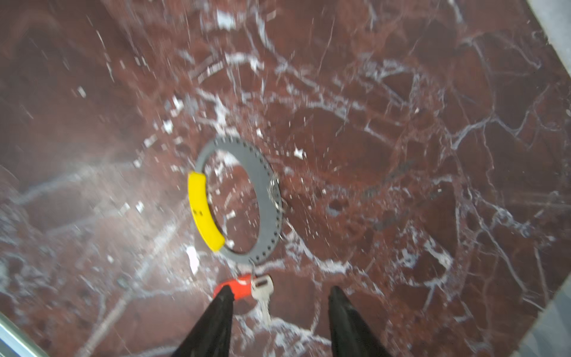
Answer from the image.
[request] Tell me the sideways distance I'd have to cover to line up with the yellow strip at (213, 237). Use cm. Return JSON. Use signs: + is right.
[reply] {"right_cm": -6.7}
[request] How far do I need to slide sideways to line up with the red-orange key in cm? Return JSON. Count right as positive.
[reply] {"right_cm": -3.9}
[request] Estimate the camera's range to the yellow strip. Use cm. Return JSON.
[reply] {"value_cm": 21.5}
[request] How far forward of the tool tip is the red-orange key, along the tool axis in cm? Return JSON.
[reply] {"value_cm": 8.7}
